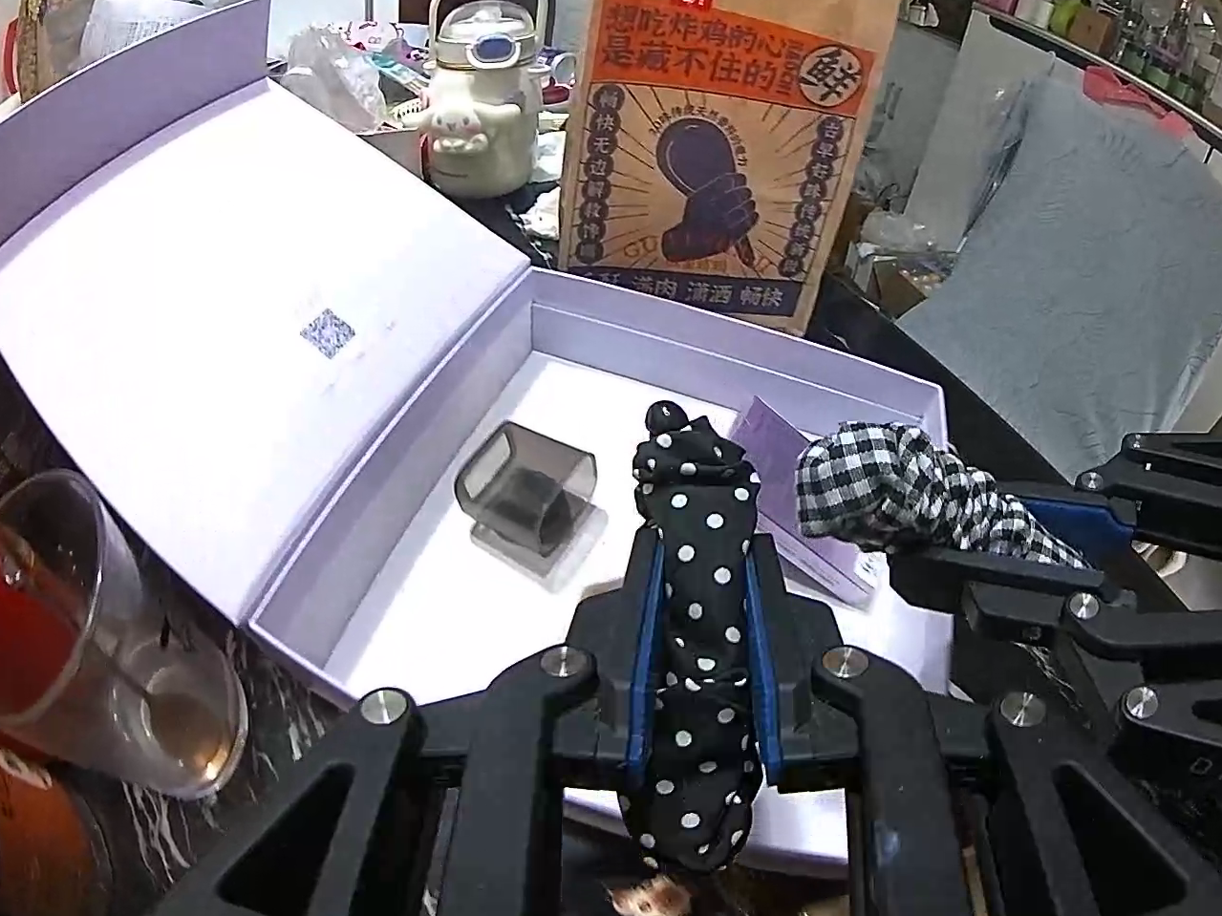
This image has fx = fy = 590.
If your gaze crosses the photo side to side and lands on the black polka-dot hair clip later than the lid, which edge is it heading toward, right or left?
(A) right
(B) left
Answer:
A
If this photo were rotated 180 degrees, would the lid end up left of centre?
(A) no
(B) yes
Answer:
A
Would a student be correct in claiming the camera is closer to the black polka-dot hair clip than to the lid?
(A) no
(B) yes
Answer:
B
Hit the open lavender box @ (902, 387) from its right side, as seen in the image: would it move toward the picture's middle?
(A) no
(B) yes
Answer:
B
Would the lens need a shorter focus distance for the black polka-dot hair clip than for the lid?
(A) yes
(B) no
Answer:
A
